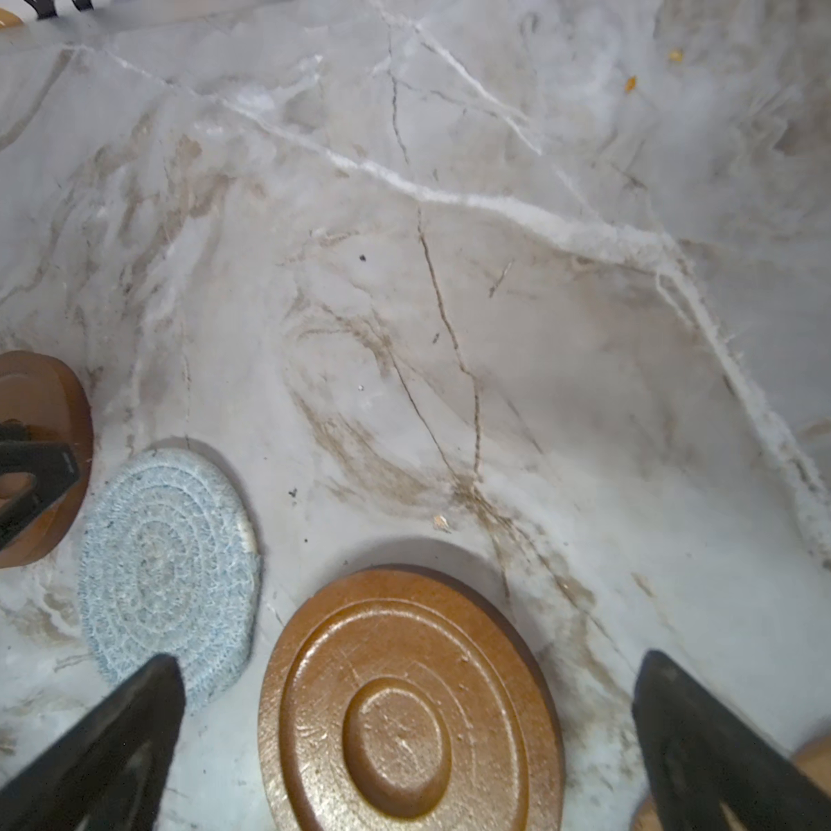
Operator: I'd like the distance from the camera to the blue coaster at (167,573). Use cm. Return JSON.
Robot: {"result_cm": 20.5}
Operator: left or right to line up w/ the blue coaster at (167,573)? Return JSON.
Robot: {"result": "left"}
